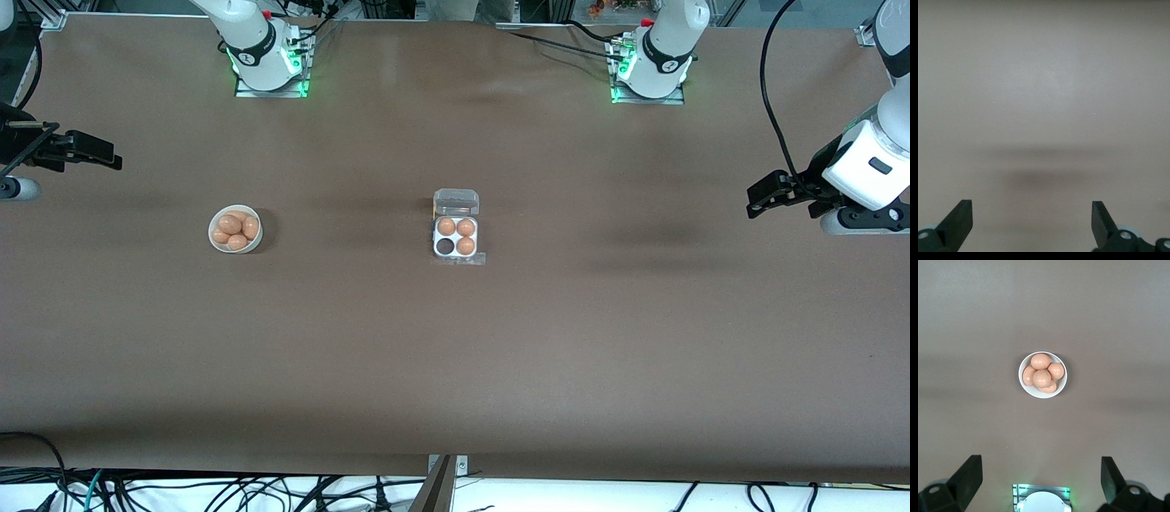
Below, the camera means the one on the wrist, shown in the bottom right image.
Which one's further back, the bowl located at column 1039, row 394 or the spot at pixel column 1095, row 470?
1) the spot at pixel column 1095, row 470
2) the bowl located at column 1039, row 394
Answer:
1
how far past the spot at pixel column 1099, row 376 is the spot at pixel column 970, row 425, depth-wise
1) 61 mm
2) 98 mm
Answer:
2
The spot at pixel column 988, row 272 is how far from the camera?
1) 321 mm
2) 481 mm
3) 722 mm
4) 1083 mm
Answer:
2
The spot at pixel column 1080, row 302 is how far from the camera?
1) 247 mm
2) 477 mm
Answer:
2
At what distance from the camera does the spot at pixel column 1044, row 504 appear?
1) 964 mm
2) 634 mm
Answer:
2
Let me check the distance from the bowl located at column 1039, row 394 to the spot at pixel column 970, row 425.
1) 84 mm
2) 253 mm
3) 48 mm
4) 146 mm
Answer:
2
